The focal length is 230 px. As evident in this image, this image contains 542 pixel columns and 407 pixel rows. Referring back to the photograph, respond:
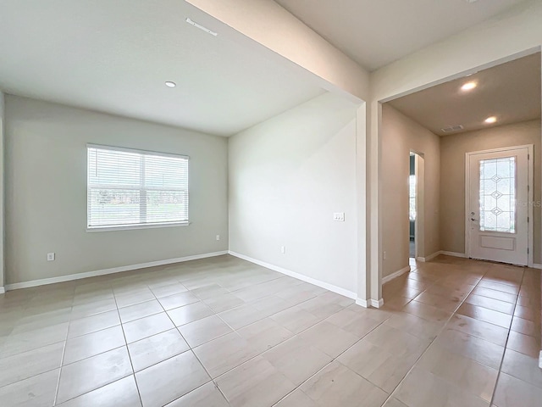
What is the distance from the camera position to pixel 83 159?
12.7ft

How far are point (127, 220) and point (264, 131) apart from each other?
3159mm

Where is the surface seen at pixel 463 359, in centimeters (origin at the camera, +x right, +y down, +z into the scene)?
(159, 128, 186)

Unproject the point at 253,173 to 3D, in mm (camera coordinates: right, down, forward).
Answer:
(-370, -640, 4805)

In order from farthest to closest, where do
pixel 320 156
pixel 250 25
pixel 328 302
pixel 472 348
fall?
pixel 320 156, pixel 328 302, pixel 472 348, pixel 250 25

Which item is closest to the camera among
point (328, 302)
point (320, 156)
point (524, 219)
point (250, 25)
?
point (250, 25)

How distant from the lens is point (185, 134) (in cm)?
496

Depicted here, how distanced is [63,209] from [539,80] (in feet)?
23.7

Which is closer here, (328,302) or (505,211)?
(328,302)

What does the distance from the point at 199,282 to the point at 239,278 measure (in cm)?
64

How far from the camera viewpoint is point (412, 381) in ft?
5.35

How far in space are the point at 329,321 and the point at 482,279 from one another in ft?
10.2

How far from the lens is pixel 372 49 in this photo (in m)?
2.41

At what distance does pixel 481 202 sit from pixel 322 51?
16.7 feet

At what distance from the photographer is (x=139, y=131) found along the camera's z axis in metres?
4.39

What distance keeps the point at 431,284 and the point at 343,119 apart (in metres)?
2.88

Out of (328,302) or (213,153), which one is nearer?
(328,302)

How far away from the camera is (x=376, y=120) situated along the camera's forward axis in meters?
2.77

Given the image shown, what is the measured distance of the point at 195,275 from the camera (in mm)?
4008

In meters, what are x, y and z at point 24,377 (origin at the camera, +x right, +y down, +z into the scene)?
(-1.82, 1.29, 1.67)

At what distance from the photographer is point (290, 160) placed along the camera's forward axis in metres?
3.97

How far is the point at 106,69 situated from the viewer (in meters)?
2.68

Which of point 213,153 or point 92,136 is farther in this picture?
point 213,153
